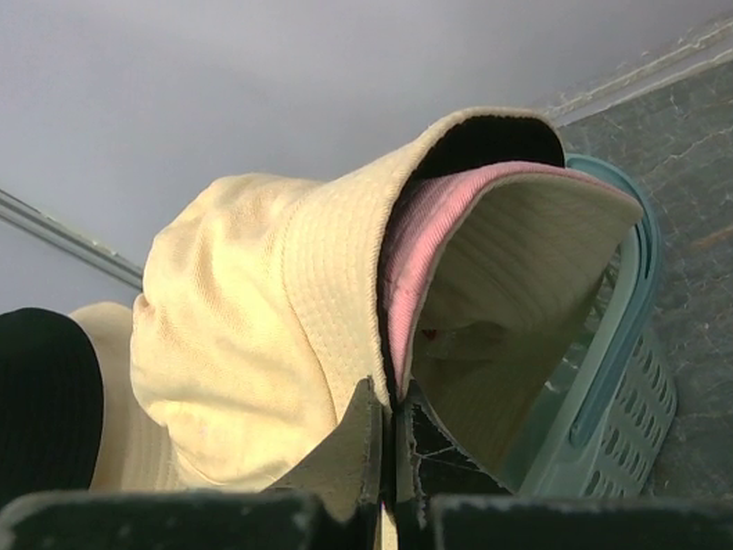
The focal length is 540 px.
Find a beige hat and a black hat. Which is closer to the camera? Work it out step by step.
Beige hat: at (268, 308), depth ≈ 17.0 cm
Black hat: at (28, 373), depth ≈ 35.5 cm
Compare the depths: 17.0 < 35.5
Answer: beige hat
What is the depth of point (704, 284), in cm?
36.2
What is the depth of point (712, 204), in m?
0.38
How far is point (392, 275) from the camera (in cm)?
12.4
